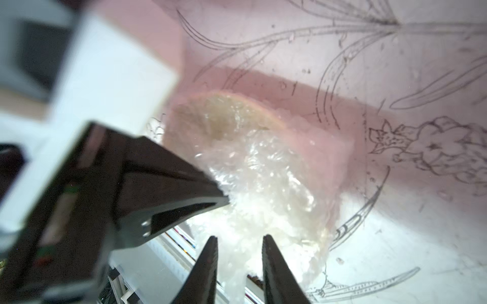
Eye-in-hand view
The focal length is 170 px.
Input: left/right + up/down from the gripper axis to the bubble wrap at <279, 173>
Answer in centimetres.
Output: 2.5 cm to the right / 2.5 cm up.
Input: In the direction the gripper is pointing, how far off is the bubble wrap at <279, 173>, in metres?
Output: 0.030 m.
